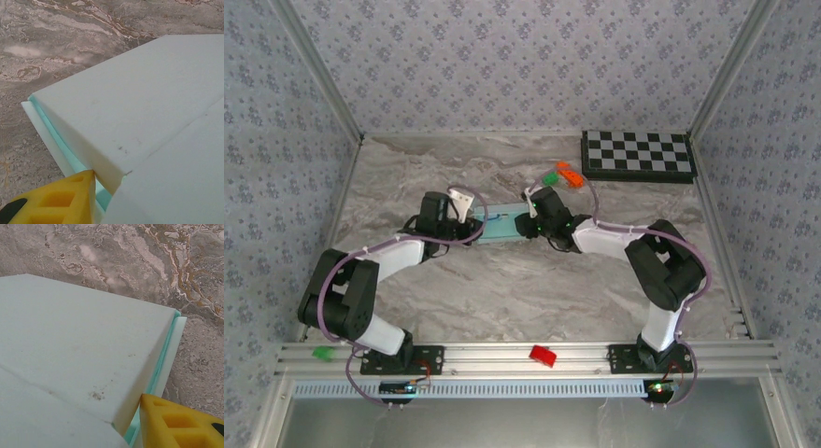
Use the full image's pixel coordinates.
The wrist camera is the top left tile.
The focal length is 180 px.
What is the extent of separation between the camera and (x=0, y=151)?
0.471 ft

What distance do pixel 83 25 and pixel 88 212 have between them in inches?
8.03

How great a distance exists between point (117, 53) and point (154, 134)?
0.515 feet

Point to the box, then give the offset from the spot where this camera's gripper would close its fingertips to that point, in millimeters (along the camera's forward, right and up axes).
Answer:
(155, 107), offset (-7, 20, 37)

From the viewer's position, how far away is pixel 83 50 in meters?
0.200

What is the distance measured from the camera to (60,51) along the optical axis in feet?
0.630

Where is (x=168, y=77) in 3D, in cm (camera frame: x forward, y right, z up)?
(10.7, 3.3, 2.0)

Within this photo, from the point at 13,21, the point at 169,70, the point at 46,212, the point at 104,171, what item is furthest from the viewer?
the point at 13,21

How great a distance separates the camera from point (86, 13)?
0.726 ft

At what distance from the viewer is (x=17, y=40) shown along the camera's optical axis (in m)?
0.183

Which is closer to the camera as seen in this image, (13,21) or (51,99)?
(51,99)

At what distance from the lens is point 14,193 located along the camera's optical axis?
13.6 centimetres

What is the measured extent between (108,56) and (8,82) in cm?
10.5

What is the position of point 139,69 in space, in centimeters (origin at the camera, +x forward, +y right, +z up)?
(12.5, 1.9, 2.9)

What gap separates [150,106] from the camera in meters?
0.088

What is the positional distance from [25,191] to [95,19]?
19.8cm

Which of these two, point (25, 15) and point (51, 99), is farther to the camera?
point (25, 15)

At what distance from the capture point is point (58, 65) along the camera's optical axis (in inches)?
7.28
